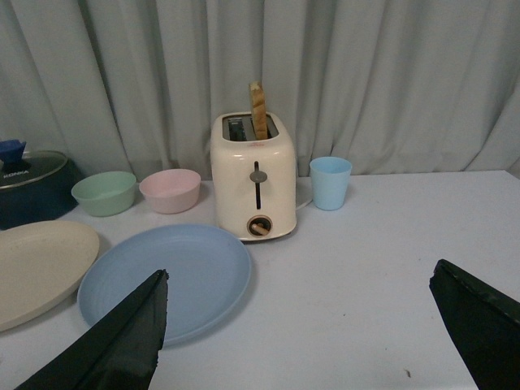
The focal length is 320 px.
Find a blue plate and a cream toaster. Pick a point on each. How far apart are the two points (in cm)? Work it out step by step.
Blue plate: at (206, 263), depth ~ 48.9 cm
Cream toaster: at (253, 171), depth ~ 46.6 cm
Offset across the image ~ 15.5 cm
Depth offset = 48.9 - 46.6 = 2.3 cm
Straight-line distance = sqrt(offset across the image**2 + depth offset**2) = sqrt(15.5**2 + 2.3**2) = 15.7 cm
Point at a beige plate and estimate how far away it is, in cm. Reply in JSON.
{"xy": [45, 256], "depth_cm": 51.3}
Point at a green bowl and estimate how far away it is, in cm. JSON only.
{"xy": [106, 187], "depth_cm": 67.7}
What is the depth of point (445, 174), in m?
0.730
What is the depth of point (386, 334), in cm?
38.3
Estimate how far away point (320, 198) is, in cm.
60.6
